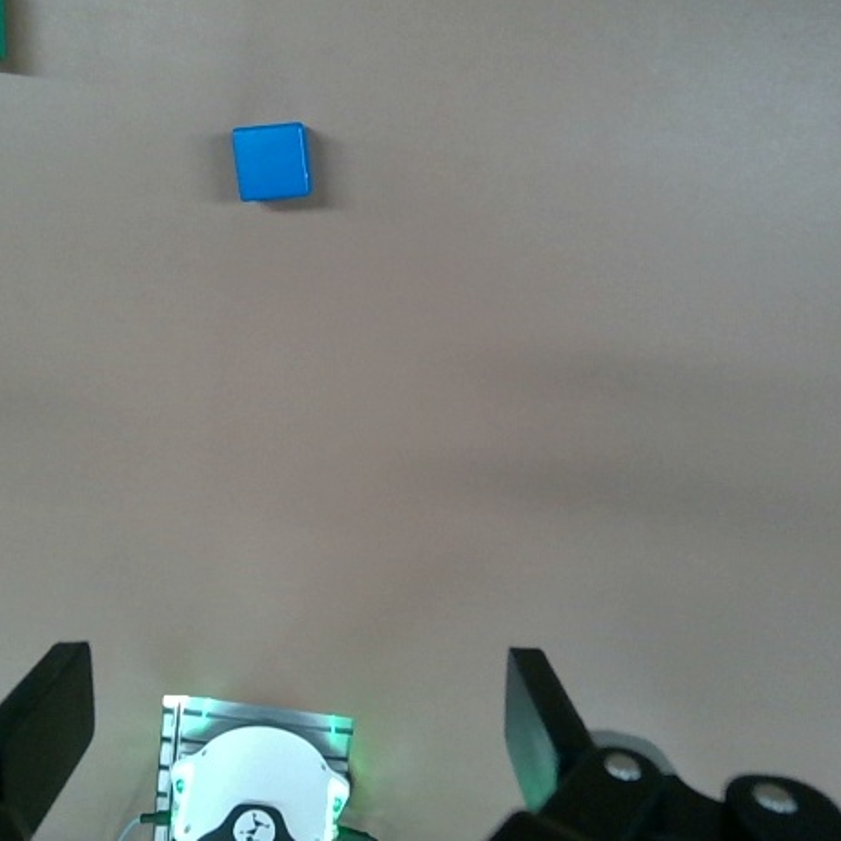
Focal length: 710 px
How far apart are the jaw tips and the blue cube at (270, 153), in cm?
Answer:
40 centimetres.
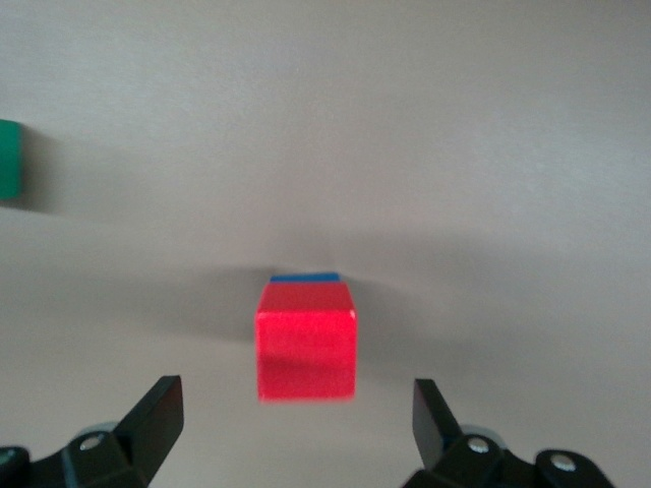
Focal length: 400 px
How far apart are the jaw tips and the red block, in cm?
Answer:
5 centimetres.
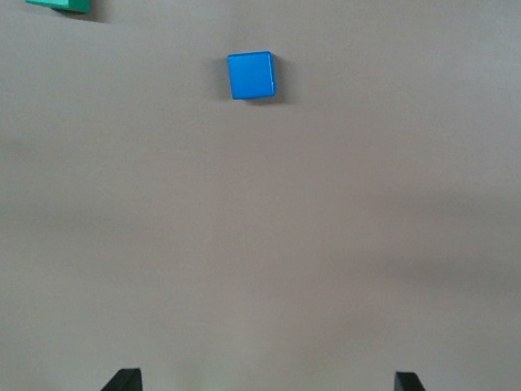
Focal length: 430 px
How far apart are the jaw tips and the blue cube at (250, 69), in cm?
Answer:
40 centimetres.
